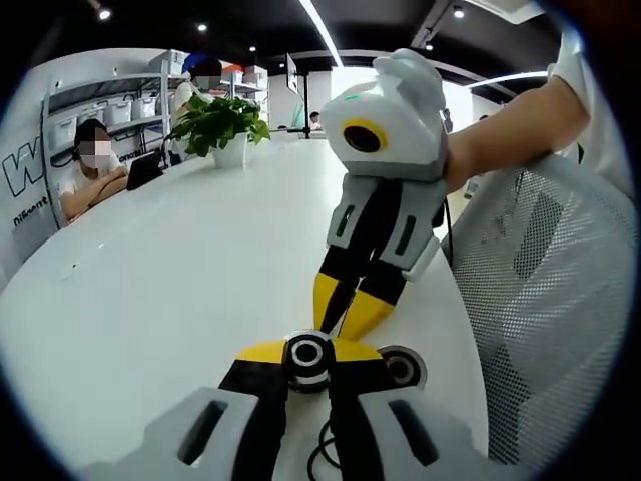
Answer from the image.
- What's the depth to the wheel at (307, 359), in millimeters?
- approx. 97 millimeters
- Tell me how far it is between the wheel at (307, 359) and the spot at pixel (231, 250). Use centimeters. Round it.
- approx. 19 centimeters
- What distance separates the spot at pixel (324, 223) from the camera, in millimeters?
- approx. 309 millimeters
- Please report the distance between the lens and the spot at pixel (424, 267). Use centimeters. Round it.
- approx. 12 centimeters
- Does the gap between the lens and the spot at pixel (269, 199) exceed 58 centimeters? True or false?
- false
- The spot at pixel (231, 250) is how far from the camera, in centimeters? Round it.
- approx. 25 centimeters
